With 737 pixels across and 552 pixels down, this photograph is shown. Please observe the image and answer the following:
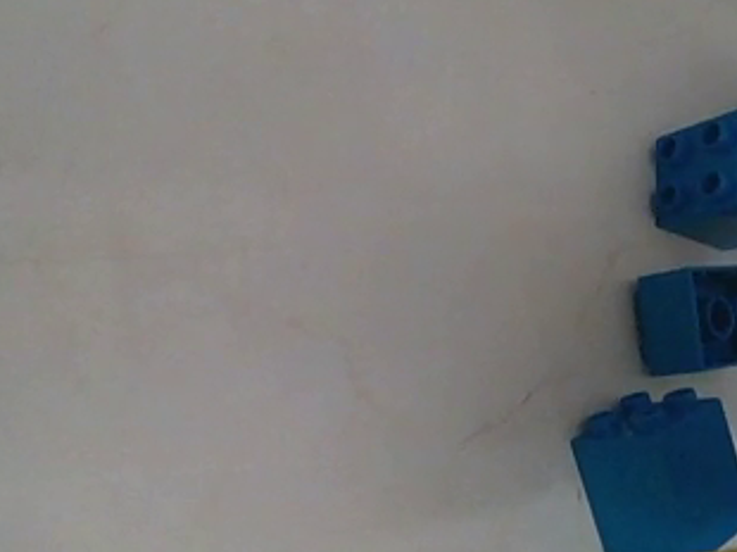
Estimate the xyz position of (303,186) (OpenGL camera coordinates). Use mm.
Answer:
(-16, 22, -235)

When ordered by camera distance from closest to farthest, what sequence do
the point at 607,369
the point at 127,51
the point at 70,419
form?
the point at 70,419
the point at 127,51
the point at 607,369

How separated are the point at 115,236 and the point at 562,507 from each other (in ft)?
0.490

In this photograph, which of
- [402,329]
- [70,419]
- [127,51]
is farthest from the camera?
[402,329]

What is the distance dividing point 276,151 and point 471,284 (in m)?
0.068

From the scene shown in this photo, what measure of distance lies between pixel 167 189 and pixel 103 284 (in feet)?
0.090

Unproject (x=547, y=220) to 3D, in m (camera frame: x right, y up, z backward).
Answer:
(0.053, 0.016, -0.284)

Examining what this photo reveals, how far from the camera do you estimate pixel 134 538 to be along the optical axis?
0.634ft

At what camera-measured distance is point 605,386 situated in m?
0.286

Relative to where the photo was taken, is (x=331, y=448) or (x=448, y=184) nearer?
(x=331, y=448)

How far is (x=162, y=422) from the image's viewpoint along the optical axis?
202 millimetres

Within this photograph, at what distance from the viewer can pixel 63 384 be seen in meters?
0.191

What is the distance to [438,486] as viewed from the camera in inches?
9.57

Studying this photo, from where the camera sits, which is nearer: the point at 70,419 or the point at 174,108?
the point at 70,419

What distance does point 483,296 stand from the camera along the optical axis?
26.3 centimetres

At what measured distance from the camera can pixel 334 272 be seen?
0.236 m

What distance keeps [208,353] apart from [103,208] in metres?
0.039

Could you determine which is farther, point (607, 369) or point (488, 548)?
point (607, 369)

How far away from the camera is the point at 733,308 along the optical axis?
0.972 ft

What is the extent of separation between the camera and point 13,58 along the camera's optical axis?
7.77 inches

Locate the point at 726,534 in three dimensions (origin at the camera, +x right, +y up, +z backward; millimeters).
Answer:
(101, -73, -260)

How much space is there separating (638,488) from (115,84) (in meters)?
0.173

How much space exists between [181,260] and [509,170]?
11.0cm
